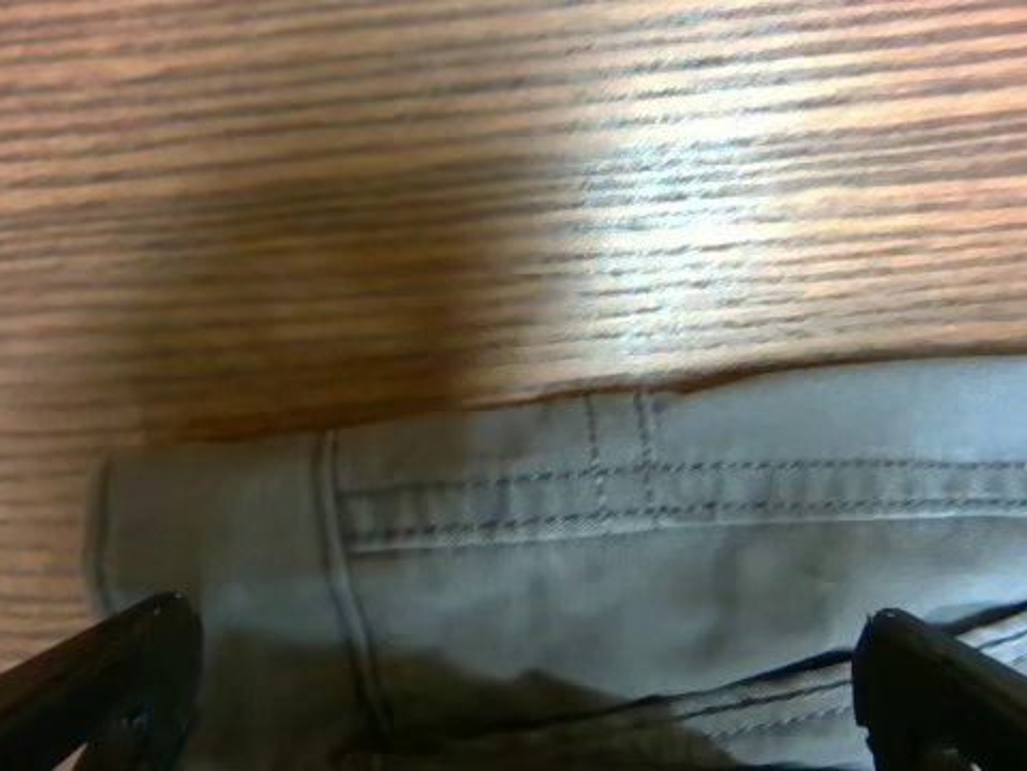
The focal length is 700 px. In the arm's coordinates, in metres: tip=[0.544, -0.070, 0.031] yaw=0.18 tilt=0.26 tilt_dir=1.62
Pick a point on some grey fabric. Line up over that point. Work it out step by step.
Grey fabric: at (565, 581)
Spot straight below the gripper: (522, 547)
Error right in the picture ~ 0.008 m
Error up in the picture ~ -0.007 m
Picture right, in the arm's axes = (cos(yaw), sin(yaw)) = (cos(0.18), sin(0.18)) = (0.984, 0.179)
Picture up, in the arm's axes = (-sin(yaw), cos(yaw)) = (-0.179, 0.984)
Move = error right * picture right + error up * picture up = 0.008 * (0.984, 0.179) + (-0.007) * (-0.179, 0.984) = (0.009, -0.005) m
Goal = tip + move = (0.544, -0.070) + (0.009, -0.005) = (0.553, -0.075) m
Length of the move = sqrt(0.009**2 + (-0.005)**2) = 0.010 m
Lined up before moving (within 0.02 m)? 0.010 < 0.02, so yes
